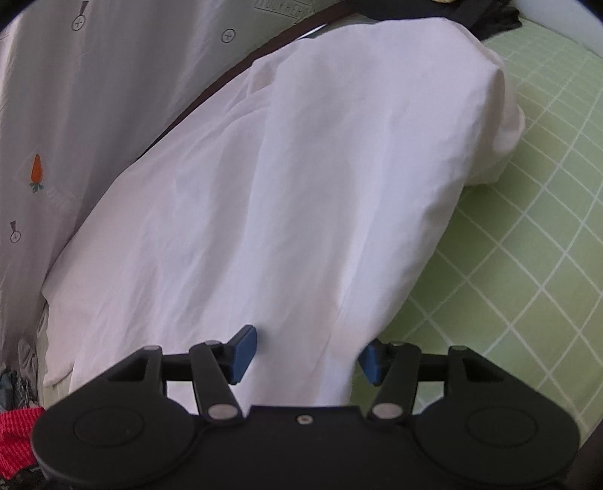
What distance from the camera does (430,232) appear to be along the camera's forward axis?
103 millimetres

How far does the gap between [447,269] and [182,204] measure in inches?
11.08

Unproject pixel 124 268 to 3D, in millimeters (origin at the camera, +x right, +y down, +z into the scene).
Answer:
(-245, 10, 319)

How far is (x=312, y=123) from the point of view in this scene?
148 millimetres

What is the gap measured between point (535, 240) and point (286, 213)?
0.542ft

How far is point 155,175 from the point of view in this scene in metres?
0.39

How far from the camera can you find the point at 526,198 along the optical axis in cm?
15.5

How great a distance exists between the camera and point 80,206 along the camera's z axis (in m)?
0.38

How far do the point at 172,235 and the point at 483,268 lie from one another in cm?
29.6

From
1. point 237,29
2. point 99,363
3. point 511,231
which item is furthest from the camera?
point 237,29

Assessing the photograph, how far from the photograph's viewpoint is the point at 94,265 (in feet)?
1.23

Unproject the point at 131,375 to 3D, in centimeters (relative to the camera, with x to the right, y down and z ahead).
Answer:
(-5.6, 3.7, 7.2)

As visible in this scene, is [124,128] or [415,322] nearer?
[415,322]

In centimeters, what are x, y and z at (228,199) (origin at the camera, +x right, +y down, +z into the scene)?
(-7.5, -5.8, 25.7)

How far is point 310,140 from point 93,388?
149 millimetres

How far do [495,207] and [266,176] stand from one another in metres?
0.16

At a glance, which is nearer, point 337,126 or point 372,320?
point 372,320

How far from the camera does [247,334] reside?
122mm

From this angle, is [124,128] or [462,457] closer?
[462,457]

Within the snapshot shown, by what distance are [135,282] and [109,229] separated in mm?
184

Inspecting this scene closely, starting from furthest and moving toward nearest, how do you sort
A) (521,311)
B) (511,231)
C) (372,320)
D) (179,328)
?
(179,328) > (511,231) > (521,311) > (372,320)

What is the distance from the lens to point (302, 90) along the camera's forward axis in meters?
0.15

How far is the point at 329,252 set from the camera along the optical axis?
0.437ft
